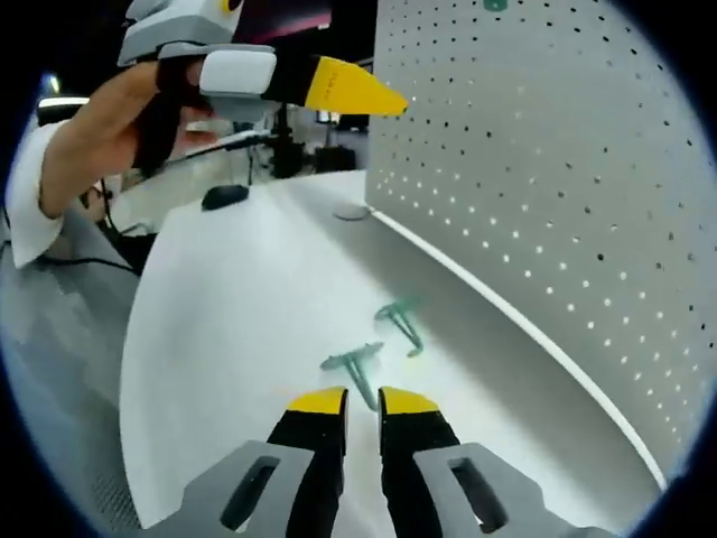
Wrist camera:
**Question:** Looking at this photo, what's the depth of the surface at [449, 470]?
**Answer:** roughly 1.8 inches

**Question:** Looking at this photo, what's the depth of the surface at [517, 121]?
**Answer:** roughly 5.2 inches

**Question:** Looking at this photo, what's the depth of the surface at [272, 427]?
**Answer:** roughly 4.5 inches

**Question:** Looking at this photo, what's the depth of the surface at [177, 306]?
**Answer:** roughly 7.2 inches

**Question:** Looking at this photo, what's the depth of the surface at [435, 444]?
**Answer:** roughly 2.3 inches

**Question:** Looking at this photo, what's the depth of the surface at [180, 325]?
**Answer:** roughly 6.5 inches

